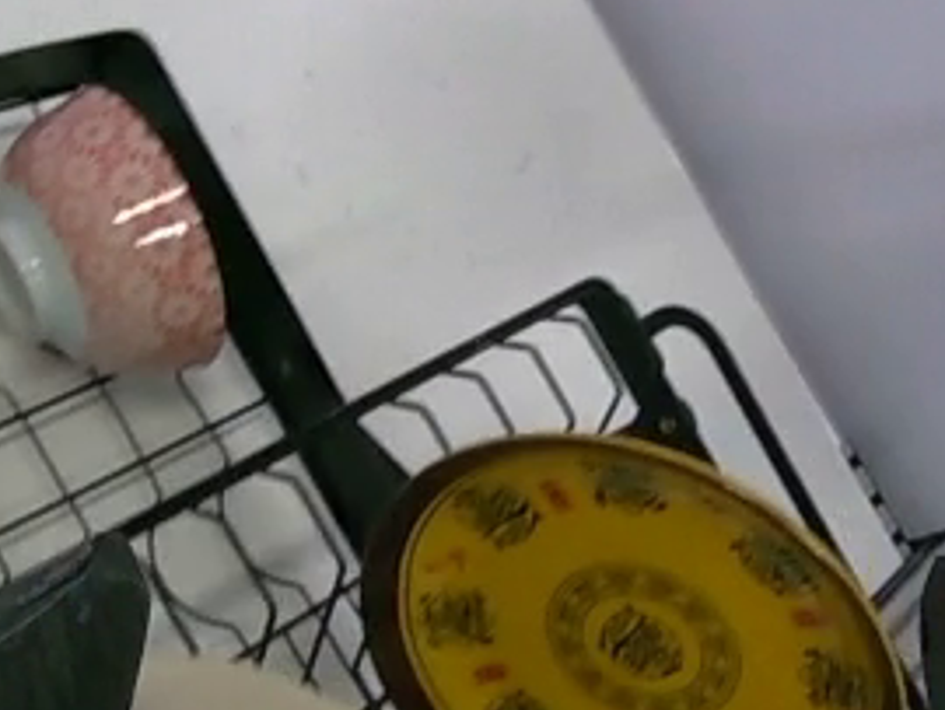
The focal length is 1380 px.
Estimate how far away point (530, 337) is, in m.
0.750
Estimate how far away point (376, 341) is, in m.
0.686
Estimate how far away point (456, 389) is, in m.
0.706
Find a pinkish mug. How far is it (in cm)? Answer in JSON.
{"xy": [92, 246], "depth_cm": 49.0}
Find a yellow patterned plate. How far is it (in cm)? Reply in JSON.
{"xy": [638, 659], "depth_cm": 37.4}
